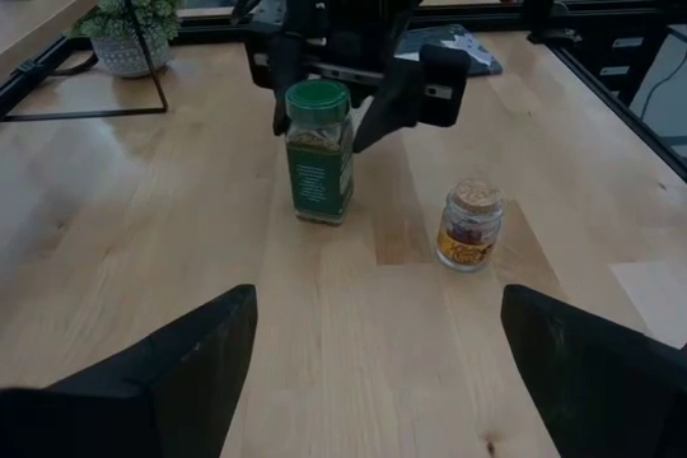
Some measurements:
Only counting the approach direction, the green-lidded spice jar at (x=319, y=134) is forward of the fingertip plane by 18.9 centimetres.
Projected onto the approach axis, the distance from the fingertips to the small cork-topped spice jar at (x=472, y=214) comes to 16.1 centimetres.
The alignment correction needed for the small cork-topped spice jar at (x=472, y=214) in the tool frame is 7.3 centimetres right and 2.4 centimetres down.
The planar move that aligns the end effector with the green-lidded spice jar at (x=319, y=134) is 2.7 centimetres left and 2.3 centimetres up.
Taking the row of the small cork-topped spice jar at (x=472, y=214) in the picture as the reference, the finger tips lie below it.
